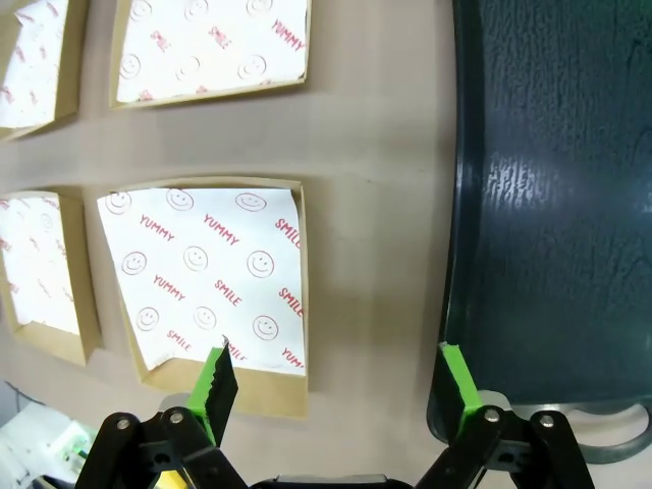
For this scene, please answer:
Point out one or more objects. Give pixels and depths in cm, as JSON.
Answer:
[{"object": "paper-lined box", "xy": [208, 276], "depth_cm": 24.1}]

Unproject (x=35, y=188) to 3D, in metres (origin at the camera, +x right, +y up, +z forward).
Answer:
(-0.268, 0.058, 0.261)

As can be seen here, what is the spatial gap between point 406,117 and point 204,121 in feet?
0.41

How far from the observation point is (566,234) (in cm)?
18.0

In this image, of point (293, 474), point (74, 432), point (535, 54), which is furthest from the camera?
point (74, 432)

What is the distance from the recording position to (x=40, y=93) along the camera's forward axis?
0.772ft

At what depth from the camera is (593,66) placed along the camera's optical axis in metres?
0.15

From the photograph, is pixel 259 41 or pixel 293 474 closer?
pixel 259 41

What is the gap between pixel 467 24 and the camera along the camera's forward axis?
0.16 m

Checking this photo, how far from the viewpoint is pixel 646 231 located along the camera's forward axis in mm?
167

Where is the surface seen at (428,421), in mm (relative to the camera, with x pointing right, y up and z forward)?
(69, -114, 226)

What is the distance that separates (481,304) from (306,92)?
0.16m

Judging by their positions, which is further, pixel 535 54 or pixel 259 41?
pixel 259 41

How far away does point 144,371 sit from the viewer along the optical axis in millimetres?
251

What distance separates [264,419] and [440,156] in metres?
0.22

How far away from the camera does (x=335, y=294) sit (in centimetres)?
22.5

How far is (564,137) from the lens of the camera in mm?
168

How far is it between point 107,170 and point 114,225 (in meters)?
0.05
